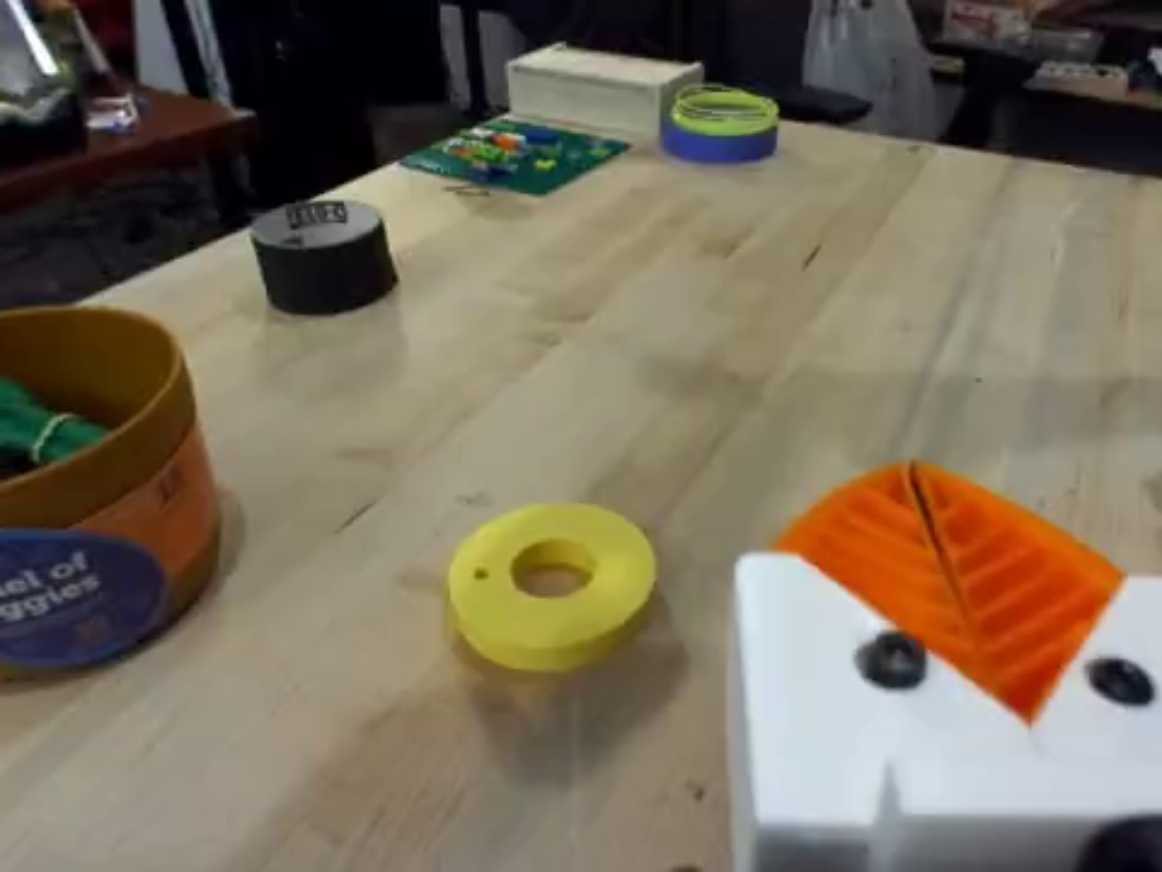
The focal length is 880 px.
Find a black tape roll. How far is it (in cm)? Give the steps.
Location: (323, 245)
Endpoints: (262, 271), (387, 240)
Span in pixels = √((387 - 262)² + (271 - 240)²) = 129 px
True span ≈ 8.2 cm
Depth = focal length × true span / span in pixels = 880 × 8.2 / 129 = 55.9 cm
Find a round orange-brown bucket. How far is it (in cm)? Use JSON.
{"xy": [76, 546], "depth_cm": 31.1}
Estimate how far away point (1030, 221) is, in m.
0.757
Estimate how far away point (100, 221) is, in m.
2.896
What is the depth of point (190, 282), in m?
0.625
